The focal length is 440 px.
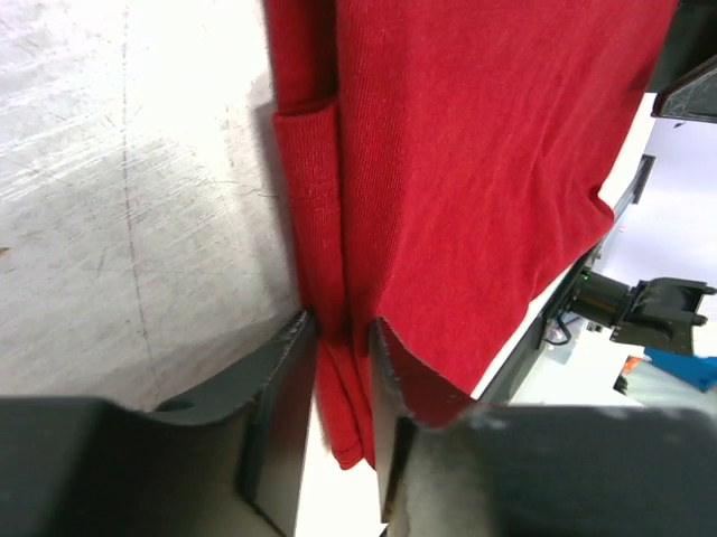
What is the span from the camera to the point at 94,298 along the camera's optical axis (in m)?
0.09

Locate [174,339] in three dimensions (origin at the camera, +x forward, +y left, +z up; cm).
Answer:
(11.1, 4.6, -1.7)

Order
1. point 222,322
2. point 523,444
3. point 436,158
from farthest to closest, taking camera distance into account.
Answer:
1. point 436,158
2. point 222,322
3. point 523,444

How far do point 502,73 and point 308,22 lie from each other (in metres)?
0.08

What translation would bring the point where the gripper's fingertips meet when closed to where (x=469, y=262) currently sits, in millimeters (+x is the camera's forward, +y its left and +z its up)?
(56, -58, 22)

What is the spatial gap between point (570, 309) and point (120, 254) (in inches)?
23.53

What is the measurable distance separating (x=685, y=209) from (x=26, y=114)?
35.24 inches

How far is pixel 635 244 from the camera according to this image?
819 mm

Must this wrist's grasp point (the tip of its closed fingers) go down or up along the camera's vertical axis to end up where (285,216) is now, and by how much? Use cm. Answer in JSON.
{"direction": "up", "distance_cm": 3.3}

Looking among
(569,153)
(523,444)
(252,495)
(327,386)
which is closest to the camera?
(523,444)

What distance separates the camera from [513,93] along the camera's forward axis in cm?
16.5

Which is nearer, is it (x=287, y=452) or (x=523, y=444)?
(x=523, y=444)

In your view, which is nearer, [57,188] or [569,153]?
[57,188]

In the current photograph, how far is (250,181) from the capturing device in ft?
0.36

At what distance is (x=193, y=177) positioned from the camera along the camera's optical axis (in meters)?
0.10

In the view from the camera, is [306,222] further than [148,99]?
Yes

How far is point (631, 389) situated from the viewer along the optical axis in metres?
2.66

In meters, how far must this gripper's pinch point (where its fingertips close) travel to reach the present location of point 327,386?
0.03

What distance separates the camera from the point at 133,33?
7.7 cm

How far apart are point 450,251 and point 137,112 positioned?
0.440 feet

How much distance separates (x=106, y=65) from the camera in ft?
0.25

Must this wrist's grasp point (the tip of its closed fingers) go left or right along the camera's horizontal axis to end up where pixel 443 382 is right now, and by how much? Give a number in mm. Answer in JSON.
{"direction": "right", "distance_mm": 22}

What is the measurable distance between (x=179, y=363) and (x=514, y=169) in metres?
0.16

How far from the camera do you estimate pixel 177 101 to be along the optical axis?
0.288 feet

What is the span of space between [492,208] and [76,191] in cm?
16.5

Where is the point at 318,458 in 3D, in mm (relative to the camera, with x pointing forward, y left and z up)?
(204, 17, -86)

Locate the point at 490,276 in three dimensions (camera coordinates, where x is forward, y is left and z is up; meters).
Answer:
(0.226, -0.069, -0.002)
